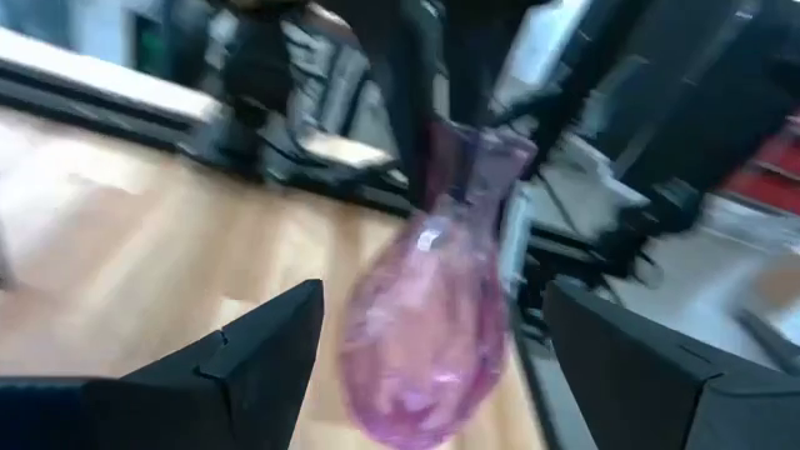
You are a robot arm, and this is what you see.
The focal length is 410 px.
Right now, the pink vase is 21mm from the gripper tips.
